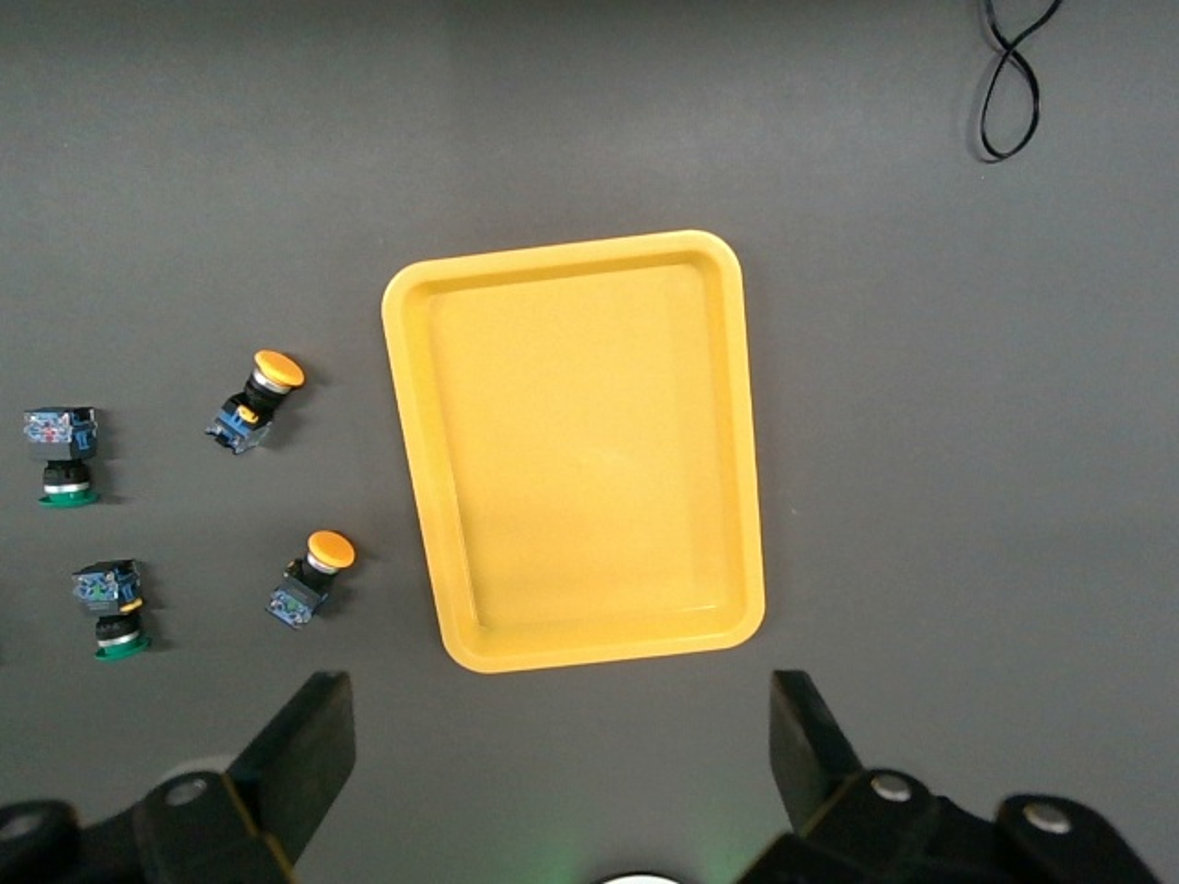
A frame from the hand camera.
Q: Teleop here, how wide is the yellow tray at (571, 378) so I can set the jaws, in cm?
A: 26.5 centimeters
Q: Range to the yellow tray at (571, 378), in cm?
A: 56.5 centimeters
